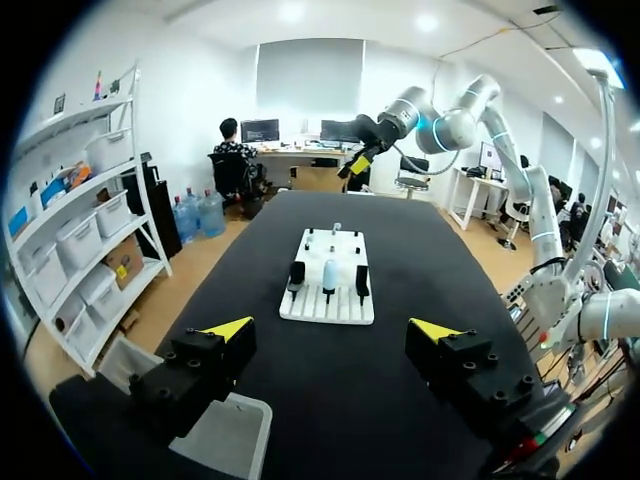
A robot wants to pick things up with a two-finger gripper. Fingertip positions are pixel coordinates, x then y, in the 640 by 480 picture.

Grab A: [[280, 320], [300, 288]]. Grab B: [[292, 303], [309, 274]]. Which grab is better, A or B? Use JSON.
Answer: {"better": "B", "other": "finger_hits_object"}

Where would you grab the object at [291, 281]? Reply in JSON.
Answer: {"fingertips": [[284, 284], [309, 287]]}

